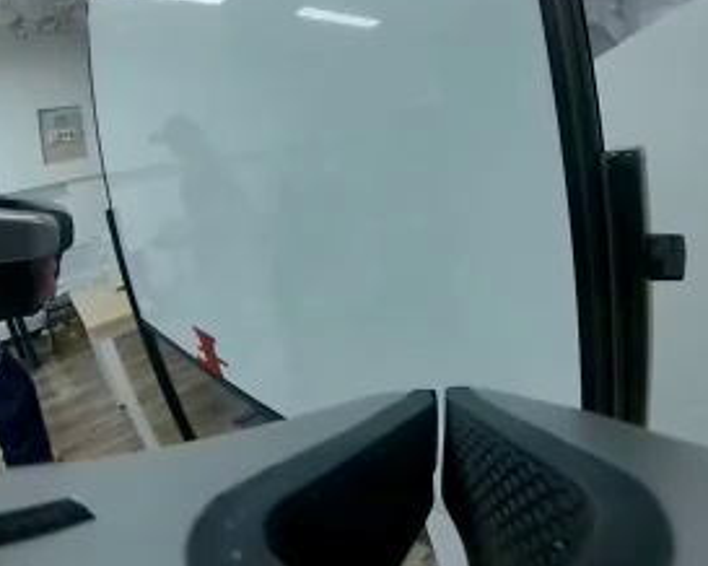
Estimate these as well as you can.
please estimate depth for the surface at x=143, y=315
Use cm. approximately 109.5cm
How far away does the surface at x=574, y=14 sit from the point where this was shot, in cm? approximately 14.2cm
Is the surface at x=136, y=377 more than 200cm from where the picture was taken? yes
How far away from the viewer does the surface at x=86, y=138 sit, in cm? approximately 377.4cm
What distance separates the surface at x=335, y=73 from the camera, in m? approximately 0.274m
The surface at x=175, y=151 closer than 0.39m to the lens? no
